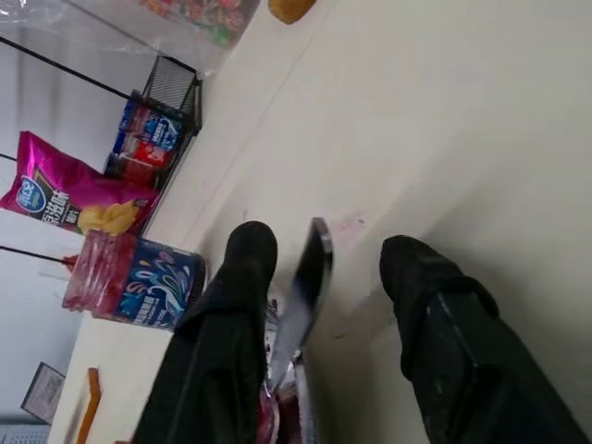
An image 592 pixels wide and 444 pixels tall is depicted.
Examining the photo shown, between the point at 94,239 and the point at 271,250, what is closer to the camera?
the point at 271,250

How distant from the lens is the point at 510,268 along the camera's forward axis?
0.279ft

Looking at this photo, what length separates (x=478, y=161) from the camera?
0.333ft

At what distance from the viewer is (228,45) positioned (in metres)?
0.450

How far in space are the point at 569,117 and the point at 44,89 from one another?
0.752 metres

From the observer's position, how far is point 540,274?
0.079 meters

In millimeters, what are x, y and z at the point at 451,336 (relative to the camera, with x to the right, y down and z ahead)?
(27, 19, 61)

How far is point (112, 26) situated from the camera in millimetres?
543

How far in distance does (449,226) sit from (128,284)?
0.200 m

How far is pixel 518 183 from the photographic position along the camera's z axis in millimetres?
90

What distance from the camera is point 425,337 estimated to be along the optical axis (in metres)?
0.071

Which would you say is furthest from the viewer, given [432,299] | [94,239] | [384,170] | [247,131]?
[247,131]

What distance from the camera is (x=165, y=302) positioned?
0.242 meters

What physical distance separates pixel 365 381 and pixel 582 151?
8.0cm

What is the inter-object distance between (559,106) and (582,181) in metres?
0.022

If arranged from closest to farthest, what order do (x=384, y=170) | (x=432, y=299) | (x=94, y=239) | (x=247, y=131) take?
(x=432, y=299), (x=384, y=170), (x=94, y=239), (x=247, y=131)

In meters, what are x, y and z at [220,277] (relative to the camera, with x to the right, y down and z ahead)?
(-0.015, 0.012, 0.076)

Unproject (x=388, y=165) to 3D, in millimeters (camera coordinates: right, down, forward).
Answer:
(36, -21, 133)

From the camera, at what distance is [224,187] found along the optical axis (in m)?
0.301

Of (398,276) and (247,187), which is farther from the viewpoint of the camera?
(247,187)

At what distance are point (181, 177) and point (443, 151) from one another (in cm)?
40.3

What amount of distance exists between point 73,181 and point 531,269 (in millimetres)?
553

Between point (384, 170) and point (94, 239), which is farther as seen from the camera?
point (94, 239)
